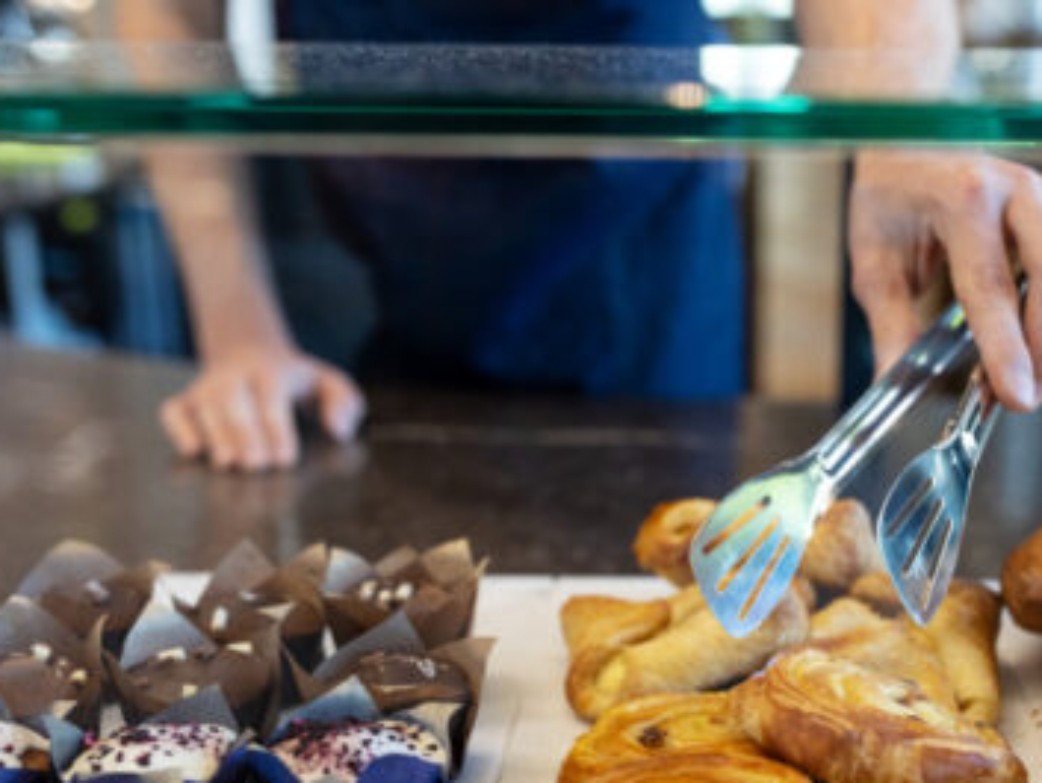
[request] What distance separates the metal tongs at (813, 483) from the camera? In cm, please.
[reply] About 88.7 cm.
